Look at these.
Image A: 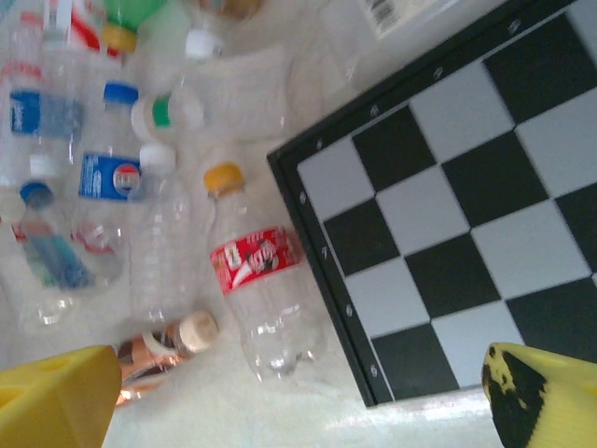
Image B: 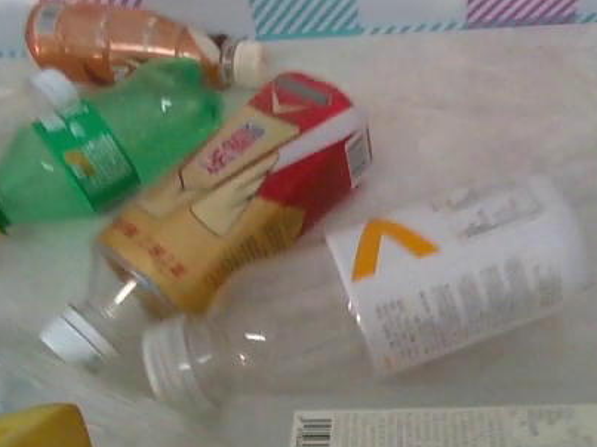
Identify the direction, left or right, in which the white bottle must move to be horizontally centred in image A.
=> right
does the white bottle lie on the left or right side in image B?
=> right
